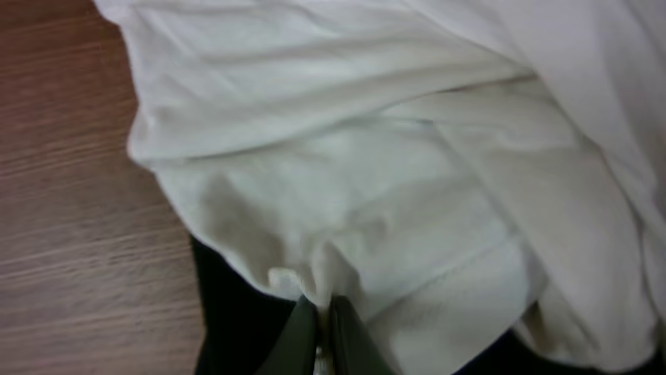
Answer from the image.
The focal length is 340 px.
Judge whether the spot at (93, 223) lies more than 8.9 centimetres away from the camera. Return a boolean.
True
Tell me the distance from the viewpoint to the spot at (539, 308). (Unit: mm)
99 millimetres.
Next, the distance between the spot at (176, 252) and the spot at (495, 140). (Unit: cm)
11.7 centimetres or so.
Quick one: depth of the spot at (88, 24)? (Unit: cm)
The depth is 14.5 centimetres.
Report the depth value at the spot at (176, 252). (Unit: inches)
5.0 inches, roughly.
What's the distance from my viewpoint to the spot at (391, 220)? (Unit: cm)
Its depth is about 10.7 centimetres.
